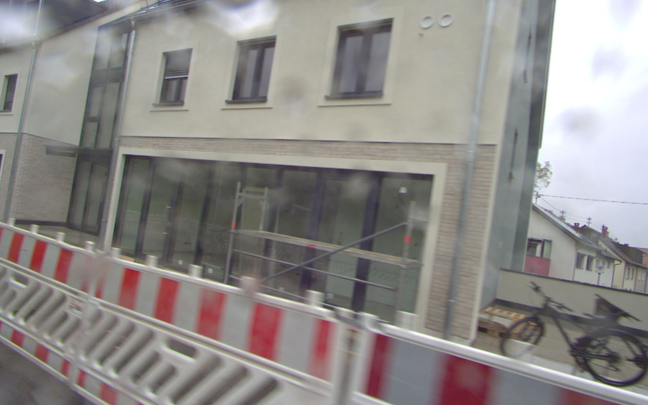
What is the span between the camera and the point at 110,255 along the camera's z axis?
1007 cm

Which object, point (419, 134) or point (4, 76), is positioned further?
point (4, 76)

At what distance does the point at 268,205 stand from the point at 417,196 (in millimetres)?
3266

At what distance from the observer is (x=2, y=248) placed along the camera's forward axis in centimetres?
355

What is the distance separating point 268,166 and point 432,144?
129 inches

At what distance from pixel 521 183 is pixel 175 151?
12532mm

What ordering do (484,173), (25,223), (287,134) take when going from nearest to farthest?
(484,173)
(287,134)
(25,223)

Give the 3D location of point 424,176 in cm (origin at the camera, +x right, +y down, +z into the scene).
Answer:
(160, -39, 626)

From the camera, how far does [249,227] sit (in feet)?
26.5

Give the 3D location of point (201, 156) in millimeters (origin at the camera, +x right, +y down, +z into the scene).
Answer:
(-2738, -984, 8660)

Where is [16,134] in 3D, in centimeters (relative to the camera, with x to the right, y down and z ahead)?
(-1066, -228, 1330)

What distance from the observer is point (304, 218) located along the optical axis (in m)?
13.5

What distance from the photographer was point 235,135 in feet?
27.0

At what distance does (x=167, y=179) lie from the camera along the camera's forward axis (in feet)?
37.4

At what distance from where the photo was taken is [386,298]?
8.75 m

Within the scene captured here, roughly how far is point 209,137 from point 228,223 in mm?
5248

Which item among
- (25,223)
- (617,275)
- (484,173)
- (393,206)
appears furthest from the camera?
(617,275)

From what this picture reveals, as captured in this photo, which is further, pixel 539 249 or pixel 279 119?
pixel 539 249

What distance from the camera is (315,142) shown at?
7.19 m

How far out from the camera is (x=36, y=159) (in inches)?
522

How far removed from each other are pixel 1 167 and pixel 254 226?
11.5 meters

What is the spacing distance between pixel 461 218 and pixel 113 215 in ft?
28.5
